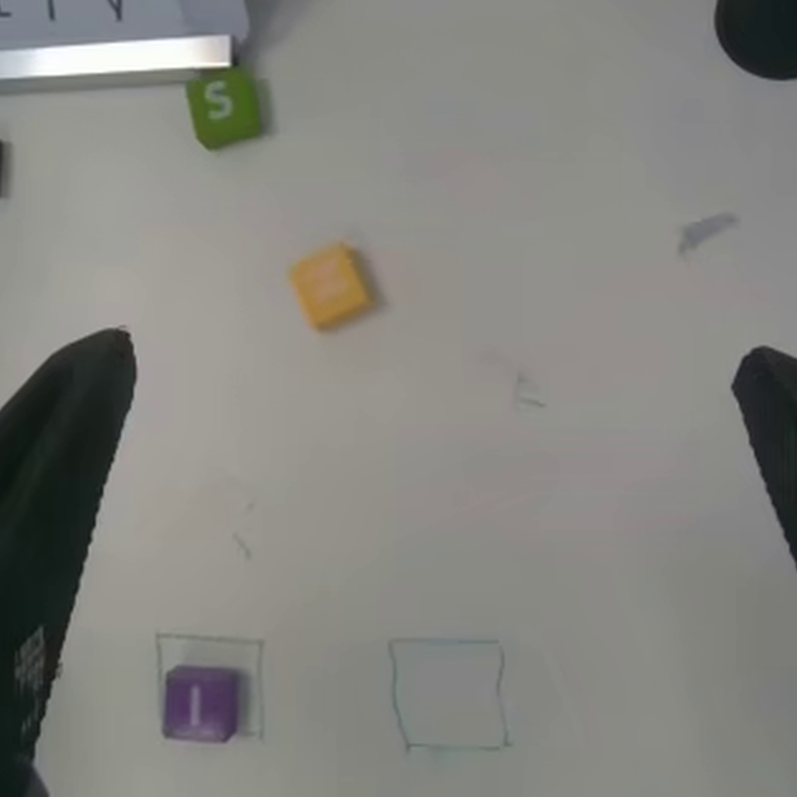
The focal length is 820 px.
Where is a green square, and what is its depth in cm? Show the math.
Location: (220, 94)
Endpoints: (217, 71), (232, 143)
Span in pixels = √((232 - 217)² + (143 - 71)²) = 74 px
Real span ≈ 3.3 cm
Depth = focal length · real span / span in pixels = 820 · 3.3 / 74 = 36.6 cm
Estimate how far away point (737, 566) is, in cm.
34.8
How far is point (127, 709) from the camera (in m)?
0.38
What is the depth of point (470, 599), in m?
0.36
